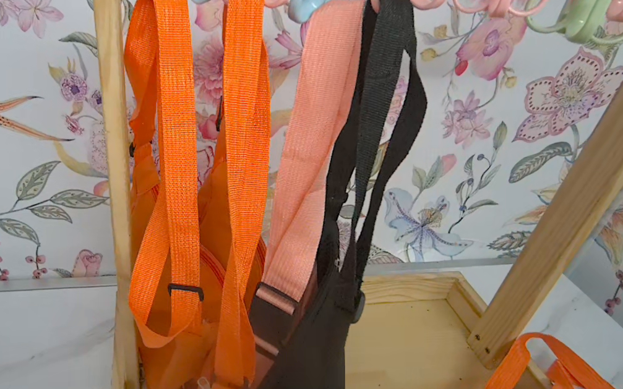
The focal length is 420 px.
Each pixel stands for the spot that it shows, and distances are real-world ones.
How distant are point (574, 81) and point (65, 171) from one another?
31.97 inches

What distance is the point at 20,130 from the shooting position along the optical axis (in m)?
0.502

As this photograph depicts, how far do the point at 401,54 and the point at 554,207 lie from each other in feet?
1.222

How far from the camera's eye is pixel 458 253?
0.951m

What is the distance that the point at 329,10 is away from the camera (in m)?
0.323

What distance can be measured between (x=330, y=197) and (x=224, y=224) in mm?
95

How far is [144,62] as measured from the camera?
1.004 feet

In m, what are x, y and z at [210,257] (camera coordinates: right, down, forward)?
(-0.087, 0.050, 0.346)

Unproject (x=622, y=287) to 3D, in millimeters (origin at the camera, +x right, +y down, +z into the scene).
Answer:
(527, 156, 915)

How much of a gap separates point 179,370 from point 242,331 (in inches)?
4.16

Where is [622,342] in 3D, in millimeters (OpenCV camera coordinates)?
(472, 222, 820)

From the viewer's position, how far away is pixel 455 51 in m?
0.697

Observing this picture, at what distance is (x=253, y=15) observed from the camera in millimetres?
285

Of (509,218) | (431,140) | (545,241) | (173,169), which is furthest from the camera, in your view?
(509,218)

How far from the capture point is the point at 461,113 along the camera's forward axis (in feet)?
2.511

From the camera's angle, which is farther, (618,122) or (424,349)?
(424,349)

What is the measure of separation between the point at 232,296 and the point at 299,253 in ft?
0.269

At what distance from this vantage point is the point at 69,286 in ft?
2.066

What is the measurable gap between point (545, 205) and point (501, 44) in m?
0.358

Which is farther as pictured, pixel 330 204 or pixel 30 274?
pixel 30 274

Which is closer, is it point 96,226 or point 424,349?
point 96,226

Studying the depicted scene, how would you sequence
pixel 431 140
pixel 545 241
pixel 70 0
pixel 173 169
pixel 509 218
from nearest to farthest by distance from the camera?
pixel 173 169, pixel 70 0, pixel 545 241, pixel 431 140, pixel 509 218

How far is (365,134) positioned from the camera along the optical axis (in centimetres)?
30.2
